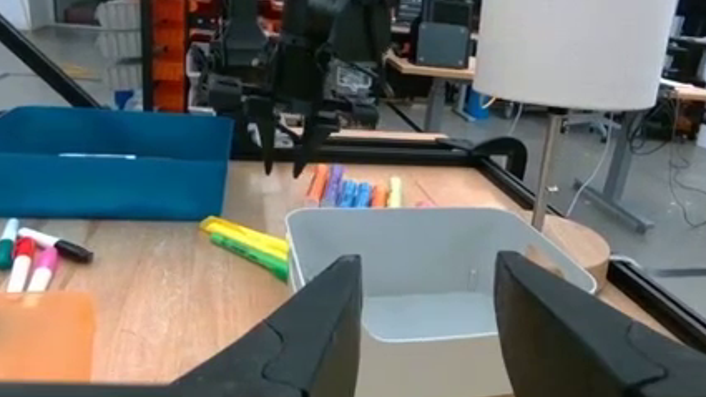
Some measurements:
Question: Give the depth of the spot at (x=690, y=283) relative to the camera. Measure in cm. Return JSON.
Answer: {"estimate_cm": 229.4}

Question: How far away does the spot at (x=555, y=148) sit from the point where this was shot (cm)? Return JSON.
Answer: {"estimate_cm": 48.8}

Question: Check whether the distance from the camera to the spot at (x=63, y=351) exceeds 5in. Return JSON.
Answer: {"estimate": true}

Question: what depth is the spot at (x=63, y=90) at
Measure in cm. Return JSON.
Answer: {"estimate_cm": 67.6}

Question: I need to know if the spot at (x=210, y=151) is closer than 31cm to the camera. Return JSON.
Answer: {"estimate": false}

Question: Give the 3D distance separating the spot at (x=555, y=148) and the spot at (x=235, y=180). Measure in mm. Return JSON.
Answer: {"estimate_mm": 380}

